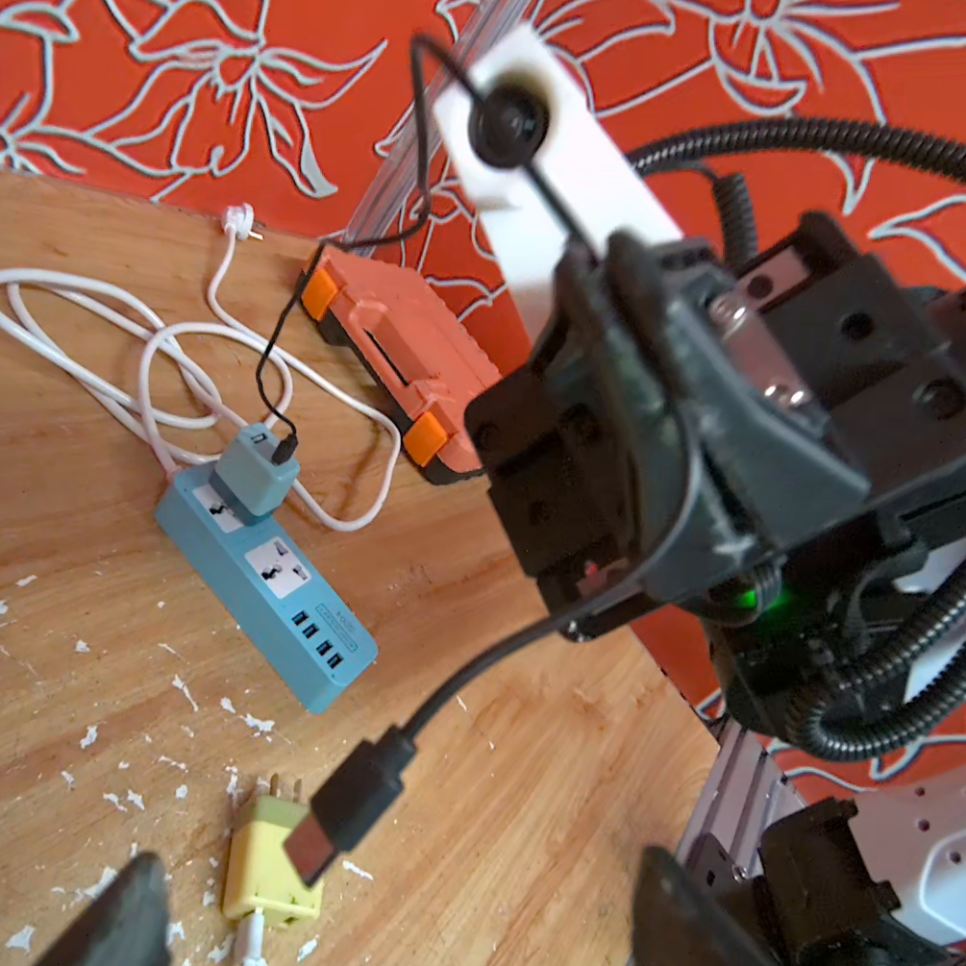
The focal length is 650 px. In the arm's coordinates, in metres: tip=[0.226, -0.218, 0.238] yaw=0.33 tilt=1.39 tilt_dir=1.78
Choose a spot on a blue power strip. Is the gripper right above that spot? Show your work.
Blue power strip: pixel (291, 615)
Going straight down, the gripper lands: below the picture
Offset right in the picture ≈ 0.052 m
Offset up in the picture ≈ 0.216 m
Picture right, in the arm's axes = (cos(yaw), sin(yaw)) = (cos(0.33), sin(0.33)) = (0.946, 0.324)
Picture up, in the arm's axes = (-sin(yaw), cos(yaw)) = (-0.324, 0.946)
Move = offset right × picture right + offset up × picture up = 0.052 × (0.946, 0.324) + 0.216 × (-0.324, 0.946) = (-0.021, 0.221) m
Goal = tip + move = (0.226, -0.218) + (-0.021, 0.221) = (0.205, 0.003) m
Length of the move = √((-0.021)² + 0.221²) = 0.222 m
Lined up (within 0.02 m)? 0.222 ≥ 0.02, so no
